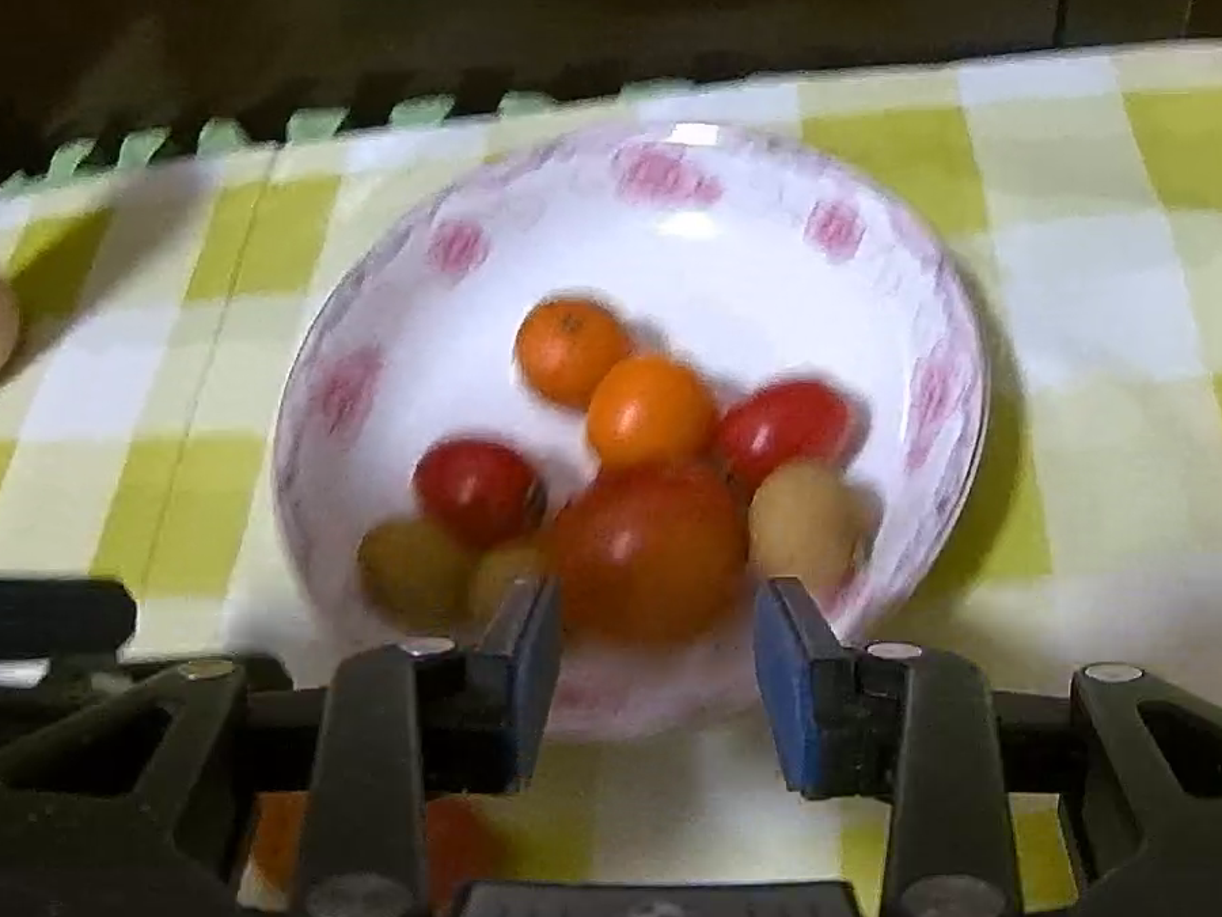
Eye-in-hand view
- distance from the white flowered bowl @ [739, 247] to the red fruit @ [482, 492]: 10.5 cm
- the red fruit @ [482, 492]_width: 3.2 cm
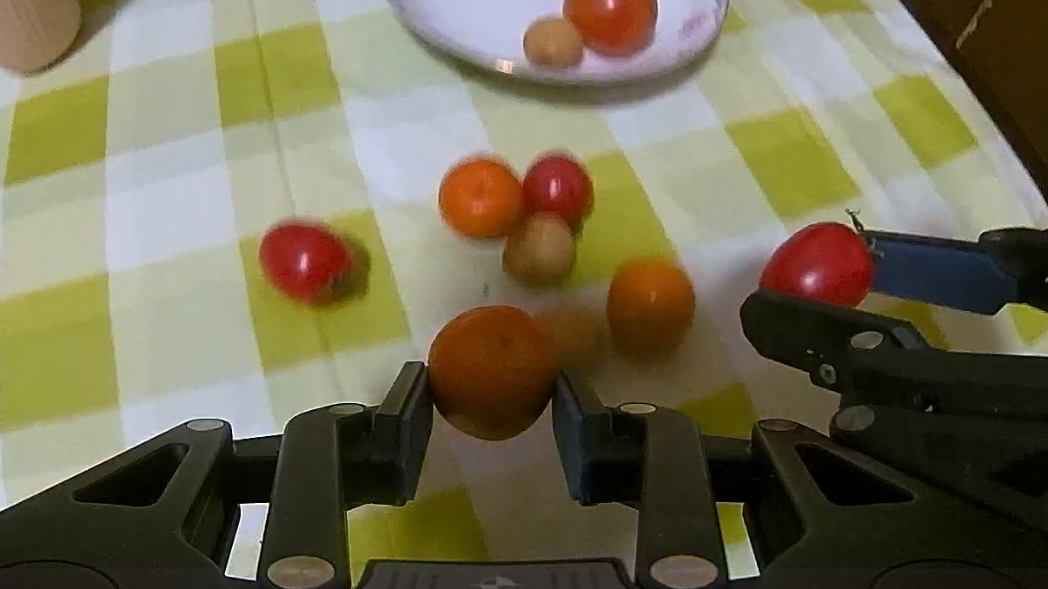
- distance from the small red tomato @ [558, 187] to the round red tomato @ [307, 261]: 9.5 cm
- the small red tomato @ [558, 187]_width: 2.7 cm
